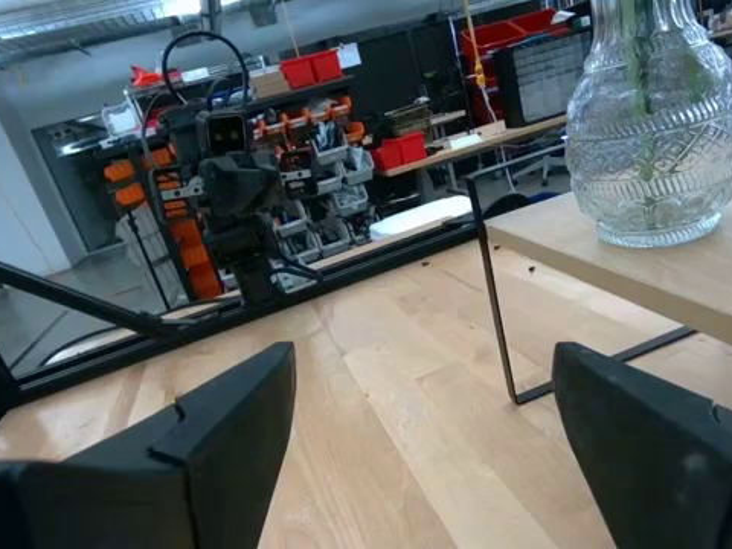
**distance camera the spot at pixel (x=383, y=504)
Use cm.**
32.1 cm

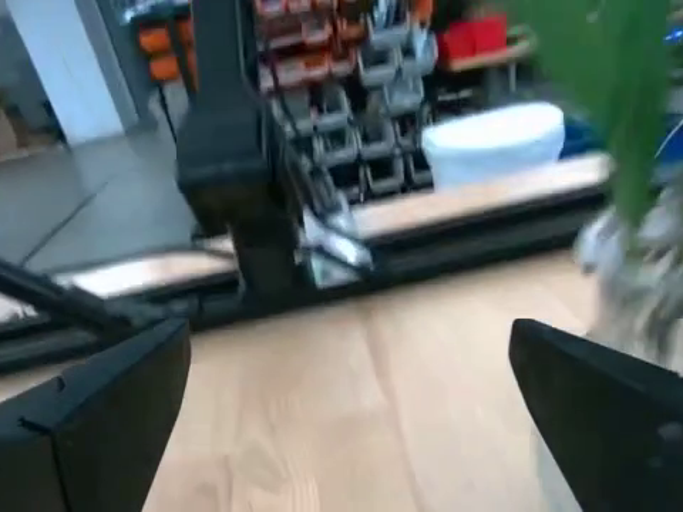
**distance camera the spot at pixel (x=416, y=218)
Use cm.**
46.8 cm

